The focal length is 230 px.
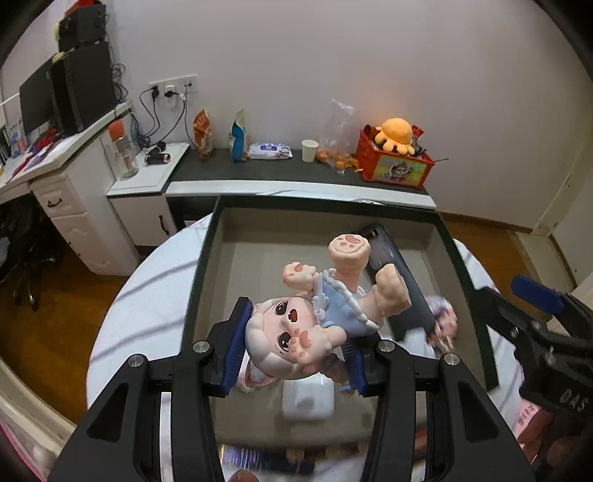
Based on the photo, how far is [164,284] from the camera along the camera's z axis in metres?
0.222

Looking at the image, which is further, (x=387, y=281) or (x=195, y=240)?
(x=195, y=240)

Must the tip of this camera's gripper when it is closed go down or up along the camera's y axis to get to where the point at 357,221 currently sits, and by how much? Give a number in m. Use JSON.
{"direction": "up", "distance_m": 0.062}

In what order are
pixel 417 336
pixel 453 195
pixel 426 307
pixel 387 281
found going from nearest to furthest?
pixel 387 281
pixel 417 336
pixel 426 307
pixel 453 195

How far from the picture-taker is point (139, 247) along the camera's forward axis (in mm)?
1006

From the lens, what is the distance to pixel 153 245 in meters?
1.003

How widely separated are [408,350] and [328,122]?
0.976 m

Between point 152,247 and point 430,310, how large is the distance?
117.8 cm

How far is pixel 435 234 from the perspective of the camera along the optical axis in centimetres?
25.9

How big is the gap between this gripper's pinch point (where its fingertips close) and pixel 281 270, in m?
0.116

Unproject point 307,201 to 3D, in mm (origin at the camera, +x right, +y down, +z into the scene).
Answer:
(19, -46, 247)

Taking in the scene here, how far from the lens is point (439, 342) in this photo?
18.4 centimetres

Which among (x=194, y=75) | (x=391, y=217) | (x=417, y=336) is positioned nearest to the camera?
(x=417, y=336)

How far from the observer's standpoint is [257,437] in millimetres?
138

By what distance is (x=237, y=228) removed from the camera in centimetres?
26.3

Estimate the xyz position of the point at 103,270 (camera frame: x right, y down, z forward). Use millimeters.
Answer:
(-995, 142, 910)

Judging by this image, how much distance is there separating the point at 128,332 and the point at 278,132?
3.332ft

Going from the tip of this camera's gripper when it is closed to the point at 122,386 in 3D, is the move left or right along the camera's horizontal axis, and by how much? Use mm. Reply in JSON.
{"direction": "left", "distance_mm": 55}

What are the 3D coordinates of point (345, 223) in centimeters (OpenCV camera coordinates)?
(6.5, -2.5, 26.5)

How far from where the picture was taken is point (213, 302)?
0.214 metres

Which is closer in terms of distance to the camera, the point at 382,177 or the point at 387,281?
the point at 387,281

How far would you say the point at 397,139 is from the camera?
0.817 meters

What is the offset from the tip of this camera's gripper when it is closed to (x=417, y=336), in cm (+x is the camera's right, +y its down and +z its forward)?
(10.0, 3.9, 2.0)

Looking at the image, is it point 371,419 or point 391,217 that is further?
point 391,217

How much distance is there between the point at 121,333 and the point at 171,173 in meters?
0.814

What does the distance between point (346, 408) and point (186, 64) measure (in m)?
1.168

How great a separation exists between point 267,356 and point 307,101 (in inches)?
40.91
